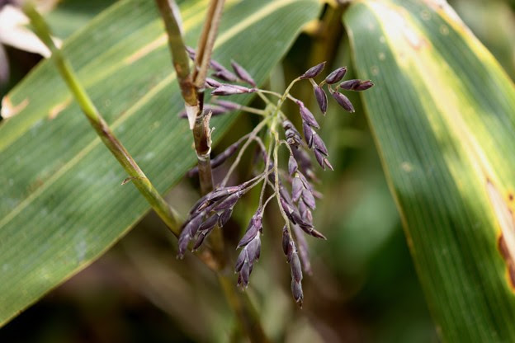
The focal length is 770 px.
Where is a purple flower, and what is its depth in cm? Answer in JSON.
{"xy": [231, 90], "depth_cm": 23.6}
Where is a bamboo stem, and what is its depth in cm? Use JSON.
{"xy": [103, 125], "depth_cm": 22.1}
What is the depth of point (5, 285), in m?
0.274
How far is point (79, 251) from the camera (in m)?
0.279
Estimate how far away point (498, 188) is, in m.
0.291
